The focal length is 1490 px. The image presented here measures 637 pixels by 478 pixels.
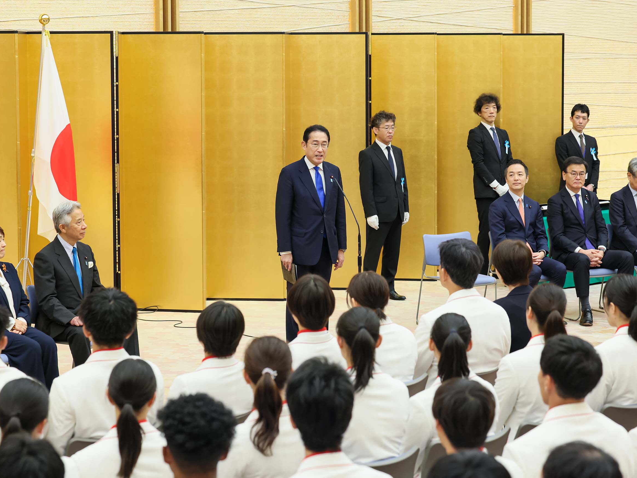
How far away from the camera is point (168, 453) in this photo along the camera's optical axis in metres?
3.40

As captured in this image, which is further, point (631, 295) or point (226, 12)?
point (226, 12)

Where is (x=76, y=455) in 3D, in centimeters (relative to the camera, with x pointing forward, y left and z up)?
(396, 64, -58)

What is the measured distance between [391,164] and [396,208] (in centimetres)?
41

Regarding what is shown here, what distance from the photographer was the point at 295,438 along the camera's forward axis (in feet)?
13.9

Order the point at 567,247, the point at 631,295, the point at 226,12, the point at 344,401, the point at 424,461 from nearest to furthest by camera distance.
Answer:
the point at 344,401 < the point at 424,461 < the point at 631,295 < the point at 567,247 < the point at 226,12

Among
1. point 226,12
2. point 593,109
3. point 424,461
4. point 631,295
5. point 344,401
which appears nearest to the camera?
point 344,401

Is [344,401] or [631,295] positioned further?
[631,295]

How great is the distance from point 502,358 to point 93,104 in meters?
7.46

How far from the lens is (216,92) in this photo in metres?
13.4

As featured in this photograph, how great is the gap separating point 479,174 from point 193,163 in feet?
10.4

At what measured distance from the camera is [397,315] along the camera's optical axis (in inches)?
486

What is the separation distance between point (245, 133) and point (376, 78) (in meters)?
1.95

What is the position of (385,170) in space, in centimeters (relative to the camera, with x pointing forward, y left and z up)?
(1349, -61, 62)

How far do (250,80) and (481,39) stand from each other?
9.04ft

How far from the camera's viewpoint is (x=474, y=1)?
1599 cm

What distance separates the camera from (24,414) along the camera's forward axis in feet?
13.0

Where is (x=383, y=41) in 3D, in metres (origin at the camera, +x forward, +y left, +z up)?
(14.65, -0.64, 1.95)

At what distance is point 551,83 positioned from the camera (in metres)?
15.1

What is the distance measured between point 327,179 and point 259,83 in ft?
10.7

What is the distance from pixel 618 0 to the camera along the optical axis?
17.2m

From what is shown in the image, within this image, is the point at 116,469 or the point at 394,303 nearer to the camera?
the point at 116,469

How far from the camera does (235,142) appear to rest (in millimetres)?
13417
